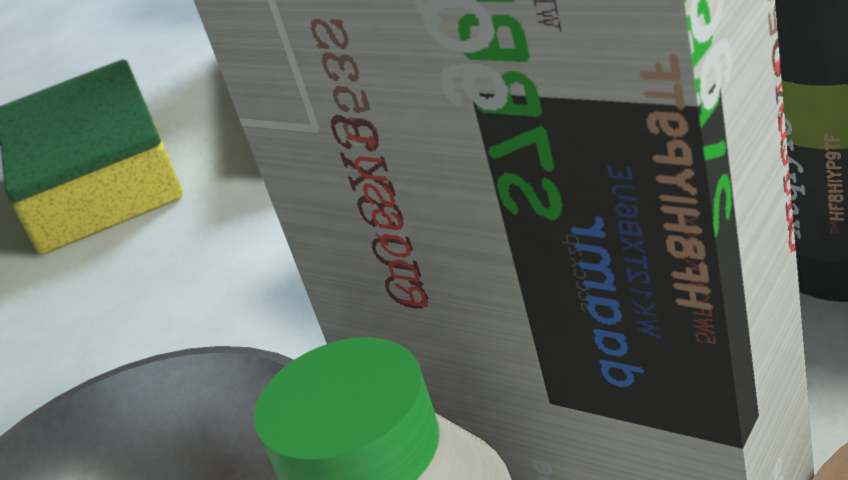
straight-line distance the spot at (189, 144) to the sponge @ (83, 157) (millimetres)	72
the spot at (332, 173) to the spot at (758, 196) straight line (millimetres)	83
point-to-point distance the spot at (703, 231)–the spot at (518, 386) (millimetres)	66
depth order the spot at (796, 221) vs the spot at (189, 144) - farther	spot at (189, 144)
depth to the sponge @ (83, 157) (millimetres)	468
